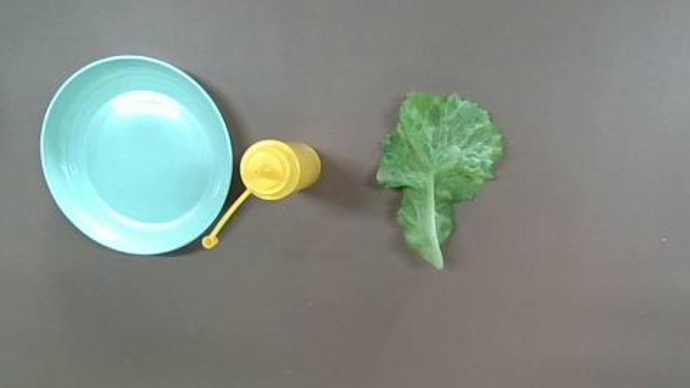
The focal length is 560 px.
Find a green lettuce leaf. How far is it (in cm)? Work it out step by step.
Pixel: (442, 151)
Edges: (399, 225), (469, 101)
Apparent span = sqrt((469 - 399)^2 + (225 - 101)^2) = 142 px
True span: about 14.2 cm
Depth = focal length * true span / apparent span = 560 * 14.2 / 142 = 56.0 cm
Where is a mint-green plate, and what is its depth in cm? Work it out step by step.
Pixel: (134, 137)
Edges: (136, 56), (136, 253)
Apparent span = 253 - 56 = 197 px
True span: about 19.9 cm
Depth = focal length * true span / apparent span = 560 * 19.9 / 197 = 56.6 cm
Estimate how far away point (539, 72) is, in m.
0.555
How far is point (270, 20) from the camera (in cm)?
55.6
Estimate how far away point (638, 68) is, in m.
0.550
